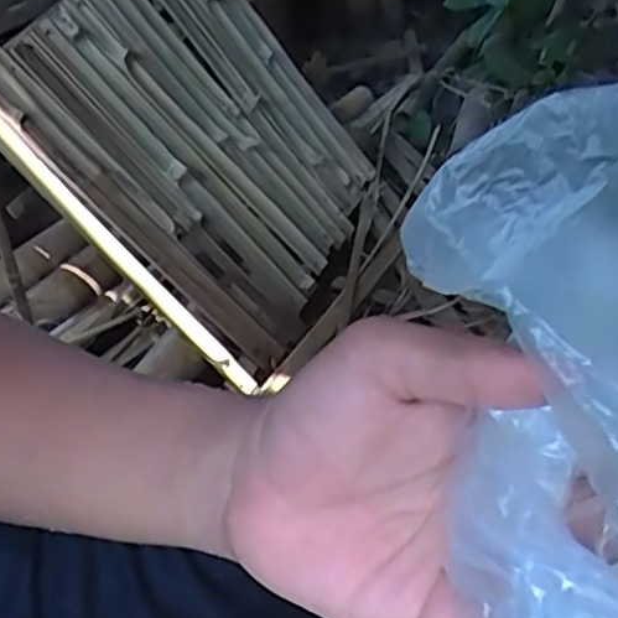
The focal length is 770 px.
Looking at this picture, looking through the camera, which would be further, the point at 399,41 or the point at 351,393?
the point at 399,41

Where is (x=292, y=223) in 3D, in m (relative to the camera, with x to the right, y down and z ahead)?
(-0.023, -0.122, 1.104)

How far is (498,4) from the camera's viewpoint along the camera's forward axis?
4.314 feet

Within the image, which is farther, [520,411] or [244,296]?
[244,296]

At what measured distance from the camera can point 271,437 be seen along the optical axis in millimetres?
250

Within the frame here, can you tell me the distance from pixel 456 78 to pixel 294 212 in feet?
1.927

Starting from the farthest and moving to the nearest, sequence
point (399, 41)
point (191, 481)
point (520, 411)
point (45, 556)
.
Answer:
point (399, 41)
point (45, 556)
point (191, 481)
point (520, 411)

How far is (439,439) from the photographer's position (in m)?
0.245

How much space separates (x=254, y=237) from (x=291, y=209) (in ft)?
0.285

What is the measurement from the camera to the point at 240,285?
1.019 m

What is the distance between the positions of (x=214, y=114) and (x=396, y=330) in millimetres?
851

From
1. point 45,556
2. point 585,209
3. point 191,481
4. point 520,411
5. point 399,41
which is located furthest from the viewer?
point 399,41

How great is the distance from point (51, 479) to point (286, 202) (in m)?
0.829

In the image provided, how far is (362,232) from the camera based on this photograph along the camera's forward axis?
1173mm

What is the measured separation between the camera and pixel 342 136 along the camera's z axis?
1.189 metres

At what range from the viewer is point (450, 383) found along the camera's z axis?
0.230 metres

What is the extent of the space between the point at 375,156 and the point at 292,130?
193 mm

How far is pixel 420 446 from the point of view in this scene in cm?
24.5

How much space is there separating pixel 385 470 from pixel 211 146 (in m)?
0.836

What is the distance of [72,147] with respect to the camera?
0.871 metres

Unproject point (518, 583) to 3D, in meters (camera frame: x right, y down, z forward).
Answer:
(0.050, 0.066, 0.184)

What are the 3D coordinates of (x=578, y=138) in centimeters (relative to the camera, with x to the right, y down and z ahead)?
(5.8, -3.7, 17.1)

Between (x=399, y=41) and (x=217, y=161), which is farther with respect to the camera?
(x=399, y=41)
